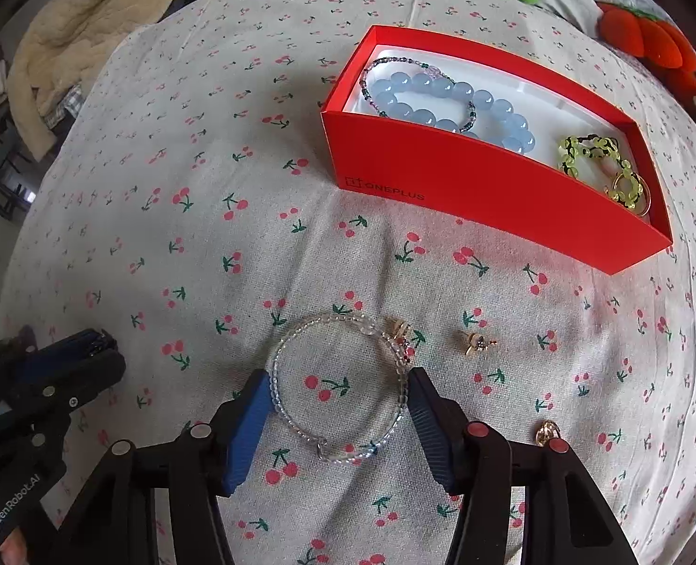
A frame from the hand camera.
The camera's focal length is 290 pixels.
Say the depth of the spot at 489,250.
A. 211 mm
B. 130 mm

B

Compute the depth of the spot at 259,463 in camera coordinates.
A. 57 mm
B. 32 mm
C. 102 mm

C

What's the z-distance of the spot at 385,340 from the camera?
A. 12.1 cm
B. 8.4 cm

A

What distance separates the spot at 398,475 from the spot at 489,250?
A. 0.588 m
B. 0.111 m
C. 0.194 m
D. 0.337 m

B

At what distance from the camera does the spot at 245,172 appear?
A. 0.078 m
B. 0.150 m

B

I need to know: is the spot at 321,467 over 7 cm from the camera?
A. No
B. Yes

B

